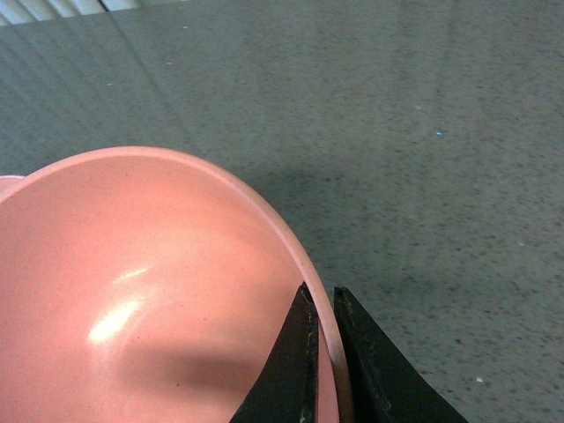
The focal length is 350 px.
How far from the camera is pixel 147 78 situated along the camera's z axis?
39.3 centimetres

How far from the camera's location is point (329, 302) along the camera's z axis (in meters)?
0.08

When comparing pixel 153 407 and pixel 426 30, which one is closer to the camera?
pixel 153 407

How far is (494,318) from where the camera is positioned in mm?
204

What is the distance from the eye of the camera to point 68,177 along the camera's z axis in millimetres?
105

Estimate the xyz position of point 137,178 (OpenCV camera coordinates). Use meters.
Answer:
(-0.045, -0.012, 0.108)

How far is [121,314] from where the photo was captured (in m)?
0.14

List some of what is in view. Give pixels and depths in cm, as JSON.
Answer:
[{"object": "deep pink bowl", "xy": [133, 300], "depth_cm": 14.1}]

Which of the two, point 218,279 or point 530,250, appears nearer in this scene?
point 218,279

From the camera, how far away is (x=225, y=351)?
0.424ft

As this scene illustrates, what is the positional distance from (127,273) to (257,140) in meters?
0.20

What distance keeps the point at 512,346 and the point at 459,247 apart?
0.209 ft

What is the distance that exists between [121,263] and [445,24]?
34.5 centimetres

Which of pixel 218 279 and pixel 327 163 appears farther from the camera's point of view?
pixel 327 163

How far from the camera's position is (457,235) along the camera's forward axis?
23.1 cm

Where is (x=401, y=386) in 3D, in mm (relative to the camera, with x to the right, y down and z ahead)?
(22, 31, 63)

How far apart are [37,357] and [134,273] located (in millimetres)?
46

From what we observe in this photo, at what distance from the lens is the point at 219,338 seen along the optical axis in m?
0.13
